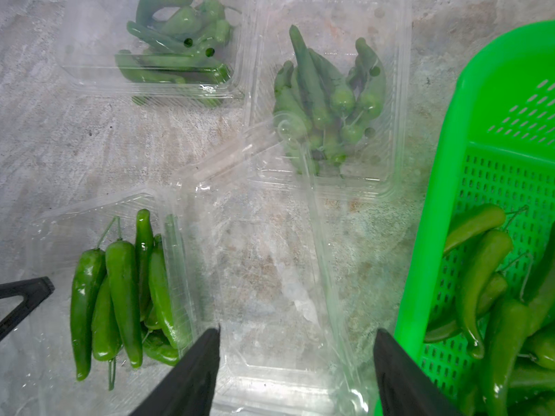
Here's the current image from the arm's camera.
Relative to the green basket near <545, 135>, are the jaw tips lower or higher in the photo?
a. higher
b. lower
b.
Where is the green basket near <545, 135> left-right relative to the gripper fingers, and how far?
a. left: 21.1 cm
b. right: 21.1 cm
b.
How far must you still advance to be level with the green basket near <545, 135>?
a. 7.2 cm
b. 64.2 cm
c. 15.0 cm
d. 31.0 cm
c.
